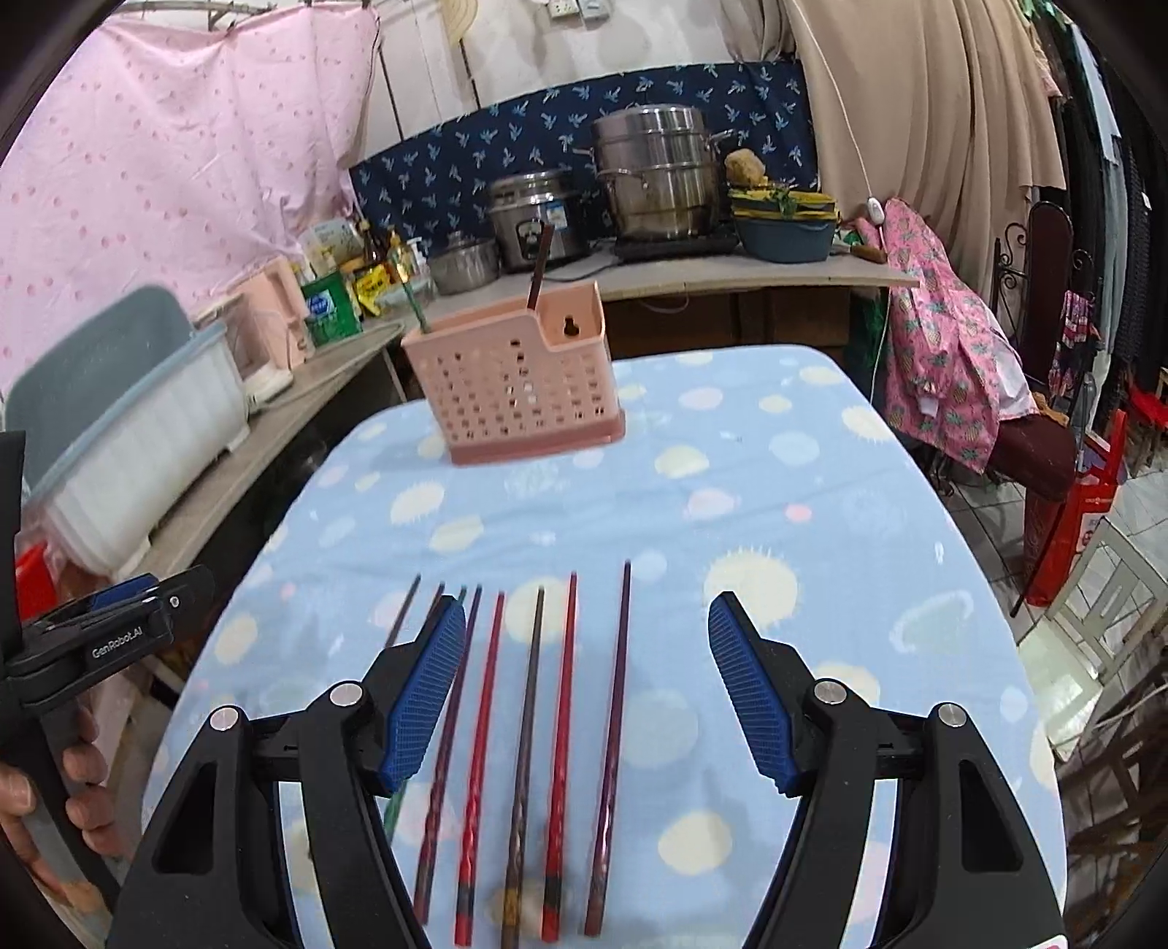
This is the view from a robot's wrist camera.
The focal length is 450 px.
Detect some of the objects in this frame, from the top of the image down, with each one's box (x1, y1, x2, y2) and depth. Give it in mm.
small metal pot: [489, 169, 588, 272]; 940 mm
pink floral jacket: [883, 199, 1017, 473]; 745 mm
blue plastic basin: [735, 217, 835, 264]; 747 mm
small metal pot: [429, 231, 499, 296]; 1005 mm
pink plastic basket: [403, 283, 625, 465]; 405 mm
red chopstick: [542, 572, 577, 942]; 161 mm
red chopstick: [413, 585, 483, 926]; 187 mm

